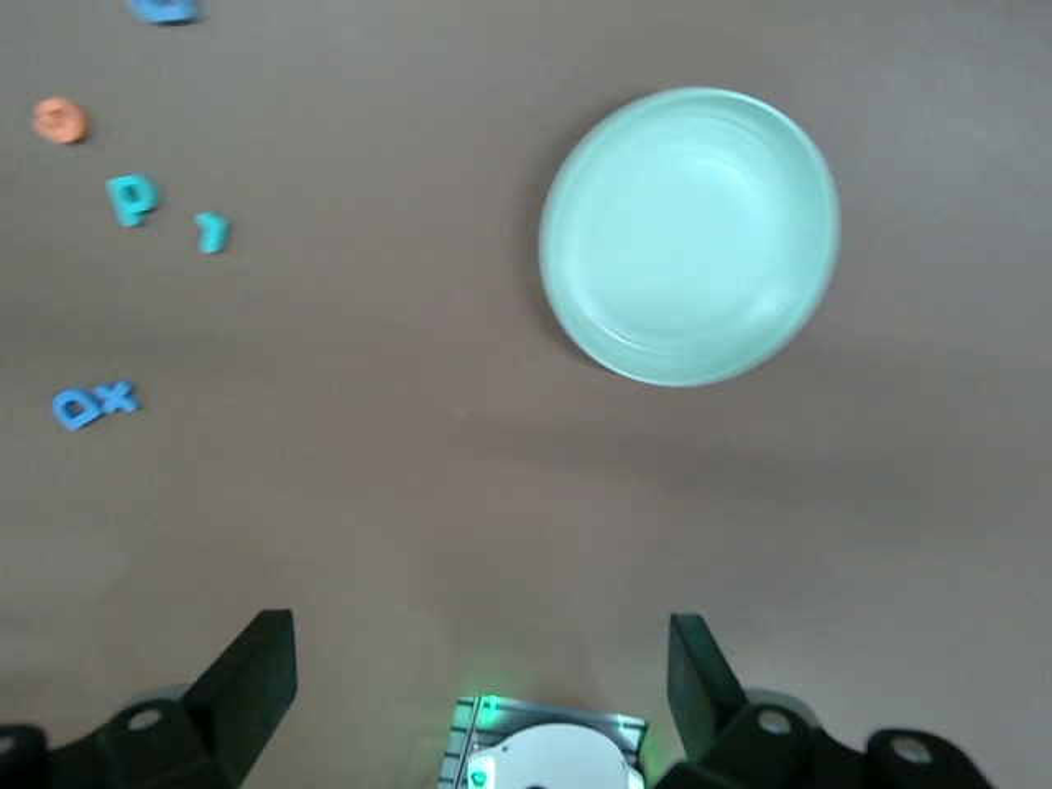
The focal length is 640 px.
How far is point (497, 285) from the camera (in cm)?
46.3
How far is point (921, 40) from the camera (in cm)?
40.5
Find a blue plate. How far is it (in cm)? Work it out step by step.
Pixel: (692, 217)
Opposite edges: (539, 237), (837, 237)
Apparent span = 837 − 539 = 298 px
Physical span ≈ 20.1 cm
Depth = focal length × physical span / apparent span = 640 × 20.1 / 298 = 43.2 cm
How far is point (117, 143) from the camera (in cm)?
42.0
